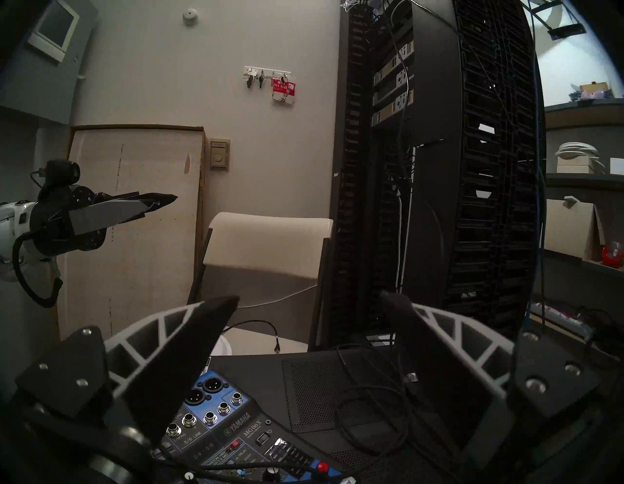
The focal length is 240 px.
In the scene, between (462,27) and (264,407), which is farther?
(462,27)

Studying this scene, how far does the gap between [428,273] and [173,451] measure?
49.9 cm

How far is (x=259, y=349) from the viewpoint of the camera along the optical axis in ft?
2.404

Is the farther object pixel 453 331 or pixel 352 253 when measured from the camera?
pixel 352 253

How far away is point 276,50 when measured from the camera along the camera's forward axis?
102.2 centimetres

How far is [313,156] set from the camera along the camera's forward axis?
1.143 m

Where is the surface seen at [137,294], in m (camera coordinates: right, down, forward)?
(-0.678, 0.231, 0.863)

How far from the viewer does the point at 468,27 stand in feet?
1.211

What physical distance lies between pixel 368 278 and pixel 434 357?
109.8 centimetres

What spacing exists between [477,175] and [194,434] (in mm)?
569

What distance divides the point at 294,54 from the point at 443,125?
950mm

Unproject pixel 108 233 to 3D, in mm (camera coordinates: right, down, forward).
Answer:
(-802, -8, 849)

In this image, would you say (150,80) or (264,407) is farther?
(150,80)

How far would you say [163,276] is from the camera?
0.891 meters

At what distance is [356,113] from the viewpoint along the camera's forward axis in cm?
99.3

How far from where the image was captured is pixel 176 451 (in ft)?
0.507

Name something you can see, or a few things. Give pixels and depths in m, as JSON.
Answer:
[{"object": "mixer", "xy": [229, 426], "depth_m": 0.195}]

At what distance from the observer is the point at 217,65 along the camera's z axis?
0.977 m
